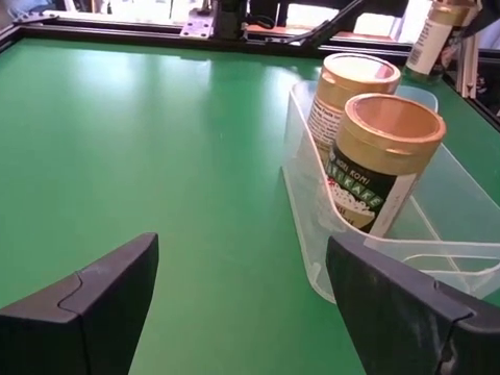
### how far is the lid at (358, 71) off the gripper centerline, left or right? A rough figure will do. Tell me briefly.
Maybe 92 mm right.

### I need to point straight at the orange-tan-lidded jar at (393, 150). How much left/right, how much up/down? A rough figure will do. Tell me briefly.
About 85 mm right and 15 mm up.

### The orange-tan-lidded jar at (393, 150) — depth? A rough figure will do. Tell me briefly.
Maybe 177 mm.

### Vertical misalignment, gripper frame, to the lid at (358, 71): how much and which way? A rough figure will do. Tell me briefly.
Estimate: 54 mm up.

